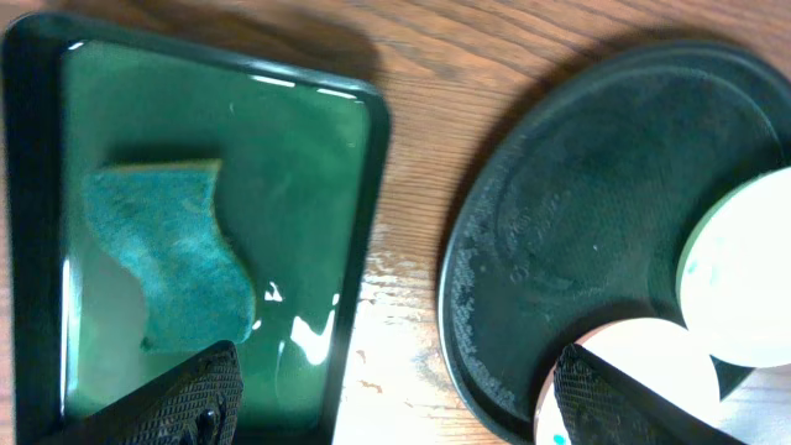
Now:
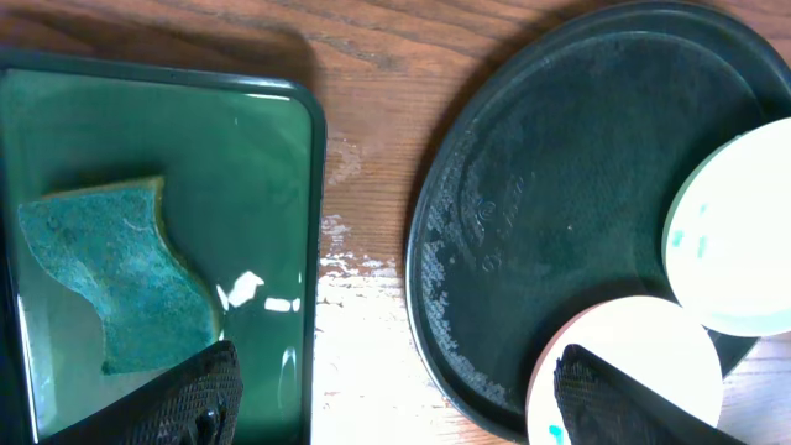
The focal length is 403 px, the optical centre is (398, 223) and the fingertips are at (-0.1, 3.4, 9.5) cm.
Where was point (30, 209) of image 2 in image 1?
[95, 180]
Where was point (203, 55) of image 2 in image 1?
[272, 45]
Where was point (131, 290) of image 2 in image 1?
[181, 270]
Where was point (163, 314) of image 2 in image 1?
[208, 296]
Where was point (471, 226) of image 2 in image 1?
[505, 237]
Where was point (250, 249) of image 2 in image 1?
[296, 239]
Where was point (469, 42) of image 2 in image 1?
[525, 61]
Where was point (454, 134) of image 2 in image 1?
[504, 147]
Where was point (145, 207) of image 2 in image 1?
[204, 190]
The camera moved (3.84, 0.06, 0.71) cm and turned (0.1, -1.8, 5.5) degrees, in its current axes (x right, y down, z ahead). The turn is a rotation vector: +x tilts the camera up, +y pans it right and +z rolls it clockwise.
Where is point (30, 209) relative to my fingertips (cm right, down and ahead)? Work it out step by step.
In image 1: (95, 180)
Lens distortion: small
With the camera's turn undone = (95, 180) rotated by (-0.1, 1.8, -5.5) degrees = (112, 210)
Parallax in x = 112 − 30 = 82 px
Pixels from centre = 112 − 398 = -286 px
Depth = (focal length × move right − pixels from centre × move ahead) ÷ parallax = (403 × 3.84 − (-286) × 0.71) ÷ 82 = (1547.52 − (-203.06)) ÷ 82 = 1750.58 ÷ 82 = 21.3 cm
Right of the camera ≈ -19.7 cm
Down from the camera ≈ -0.8 cm
Offset = (right, down, depth) − fingertips = (-19.7, -0.8, 21.3) − (-0.1, 3.4, 9.5) = (-19.6, -4.2, 11.8) cm
If I closed now, would that point be between the fingertips? no
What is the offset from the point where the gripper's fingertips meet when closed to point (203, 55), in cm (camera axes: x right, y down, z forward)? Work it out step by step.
In image 1: (272, 45)
Lens distortion: small
With the camera's turn undone = (272, 45) rotated by (-0.1, 1.8, -5.5) degrees = (270, 60)
Parallax in x = 270 − 203 = 67 px
Pixels from centre = 270 − 398 = -128 px
Depth = (focal length × move right − pixels from centre × move ahead) ÷ parallax = (403 × 3.84 − (-128) × 0.71) ÷ 67 = (1547.52 − (-90.88)) ÷ 67 = 1638.4 ÷ 67 = 24.5 cm
Right of the camera ≈ -12.0 cm
Down from the camera ≈ -10.4 cm
Offset = (right, down, depth) − fingertips = (-12.0, -10.4, 24.5) − (-0.1, 3.4, 9.5) = (-11.9, -13.8, 15.0) cm
If I closed now, would that point be between the fingertips? no
